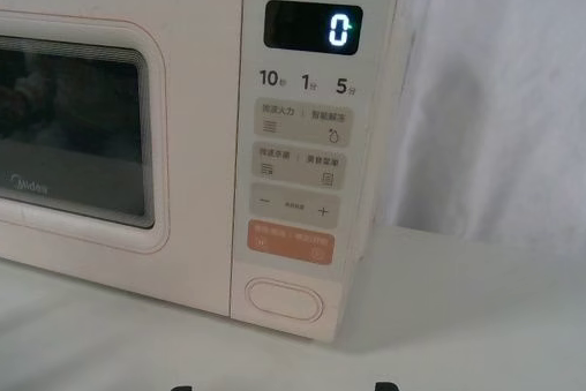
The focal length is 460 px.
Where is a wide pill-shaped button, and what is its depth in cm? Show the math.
Position in the image: (286, 300)
Edges: (246, 290), (323, 309)
Size in pixels = √((323 − 246)² + (309 − 290)²) = 79 px
Real size ≈ 5.7 cm
Distance from the camera = focal length × real size / size in pixels = 460 × 5.7 / 79 = 33.2 cm
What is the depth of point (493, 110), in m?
0.537
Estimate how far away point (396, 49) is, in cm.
27.4
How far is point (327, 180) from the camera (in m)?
0.275
